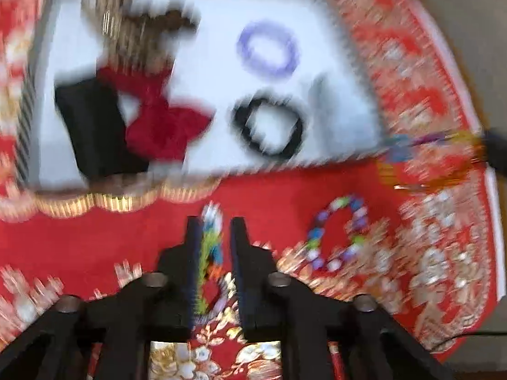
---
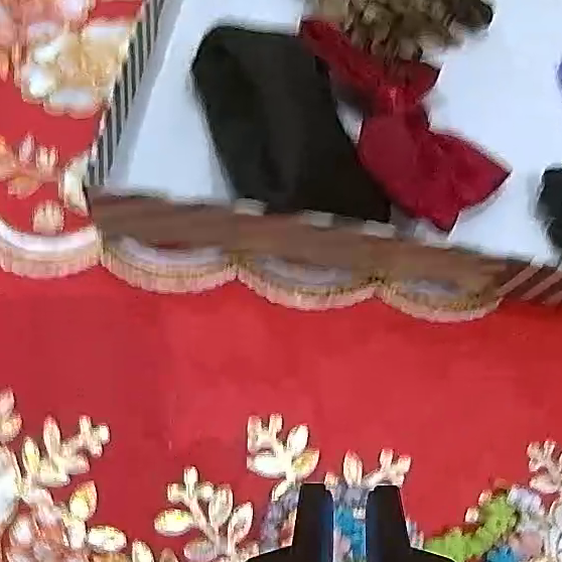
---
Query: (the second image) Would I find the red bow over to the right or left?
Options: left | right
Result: right
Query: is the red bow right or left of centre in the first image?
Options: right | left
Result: left
